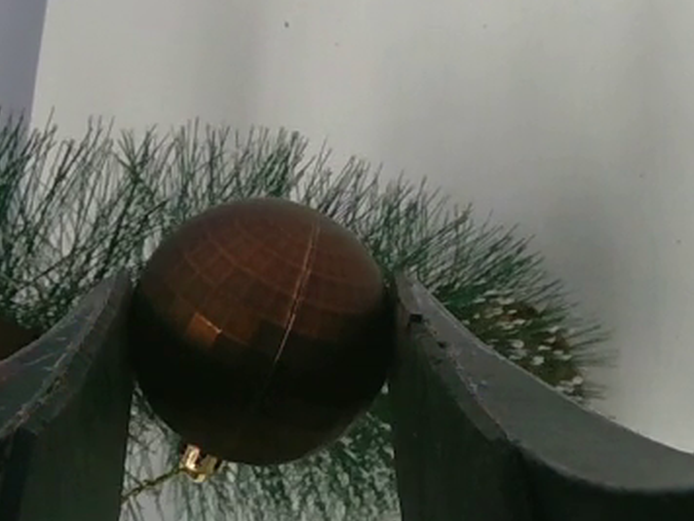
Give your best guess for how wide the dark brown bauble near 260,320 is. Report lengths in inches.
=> Around 1.8 inches across.
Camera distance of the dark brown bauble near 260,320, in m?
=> About 0.121 meters from the camera.
